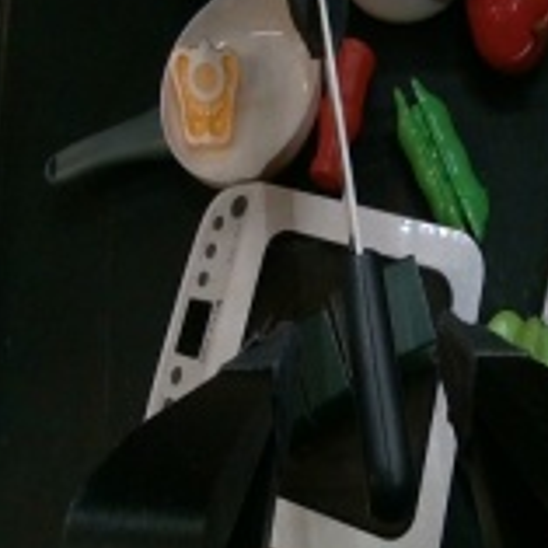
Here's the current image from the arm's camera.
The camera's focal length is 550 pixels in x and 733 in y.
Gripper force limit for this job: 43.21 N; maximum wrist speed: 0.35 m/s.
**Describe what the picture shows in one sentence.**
A gripper holds a long, thin tool with a black handle above a white-framed toy stove on a dark surface, with a small pan holding an orange and white item and some red and green toy vegetables nearby.

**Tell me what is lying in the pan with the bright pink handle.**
The pan's handle is grey, not bright pink, and an orange and white item lies in it.

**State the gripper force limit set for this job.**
The gripper force limit is 43.21 N.

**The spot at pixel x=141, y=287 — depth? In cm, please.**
39.4 centimetres.

